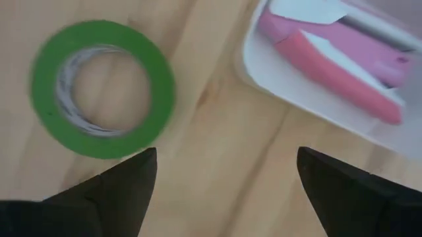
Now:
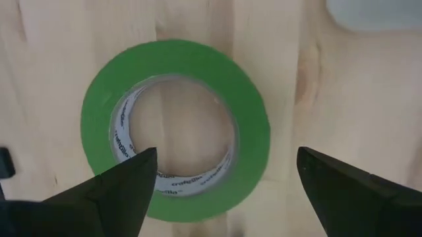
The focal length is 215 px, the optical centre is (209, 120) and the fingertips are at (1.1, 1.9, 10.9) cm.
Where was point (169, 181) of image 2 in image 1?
[87, 124]
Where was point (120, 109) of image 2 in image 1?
[76, 55]
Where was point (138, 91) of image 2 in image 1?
[97, 50]
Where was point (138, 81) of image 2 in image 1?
[100, 43]
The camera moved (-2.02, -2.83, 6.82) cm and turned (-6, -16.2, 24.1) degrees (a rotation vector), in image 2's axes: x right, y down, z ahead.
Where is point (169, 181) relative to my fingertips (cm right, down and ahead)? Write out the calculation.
Match in image 1: (87, 124)
Lens distortion: small
Without the rotation = (87, 124) rotated by (6, 16.2, -24.1) degrees = (163, 135)
Parallax in y = 135 - 181 = -46 px
Pixels from centre = 135 - 120 = 15 px
Depth = (focal length · move down - pixels from centre · move ahead) / parallax = (215 · (-2.83) - 15 · 6.82) / (-46) = (-608.45 - 102.3) / (-46) = -710.75 / (-46) = 15.5 cm
Right of the camera = (x - centre x) · depth / focal length = (169 - 209) · 15.5 / 215 = -2.9 cm
Down from the camera = (y - centre y) · depth / focal length = (181 - 120) · 15.5 / 215 = 4.4 cm
From the fingertips = (right, down, depth) - fingertips = (-2.9, 4.4, 15.5) - (1.1, 1.9, 10.9) = (-4.0, 2.5, 4.6) cm
Between the fingers? no
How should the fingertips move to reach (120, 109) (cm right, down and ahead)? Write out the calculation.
Match in image 1: (76, 55)
Lens distortion: small
Without the rotation = (76, 55) rotated by (6, 16.2, -24.1) degrees = (129, 83)
Parallax in y = 83 - 109 = -26 px
Pixels from centre = 83 - 120 = -37 px
Depth = (focal length · move down - pixels from centre · move ahead) / parallax = (215 · (-2.83) - (-37) · 6.82) / (-26) = (-608.45 - (-252.34)) / (-26) = -356.11 / (-26) = 13.7 cm
Right of the camera = (x - centre x) · depth / focal length = (120 - 209) · 13.7 / 215 = -5.7 cm
Down from the camera = (y - centre y) · depth / focal length = (109 - 120) · 13.7 / 215 = -0.7 cm
From the fingertips = (right, down, depth) - fingertips = (-5.7, -0.7, 13.7) - (1.1, 1.9, 10.9) = (-6.8, -2.6, 2.8) cm
Between the fingers? no
